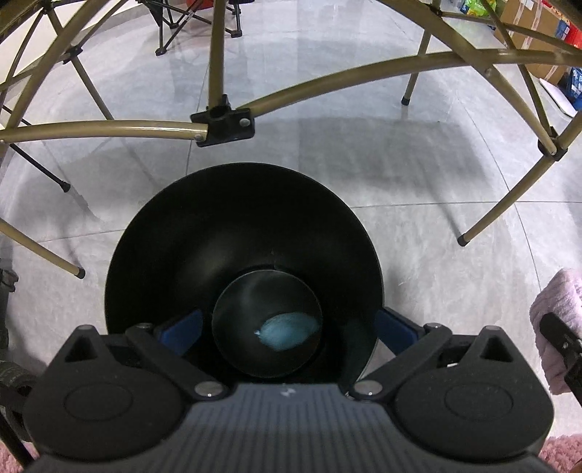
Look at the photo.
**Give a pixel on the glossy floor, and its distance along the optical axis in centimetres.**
(339, 133), 59.0 cm

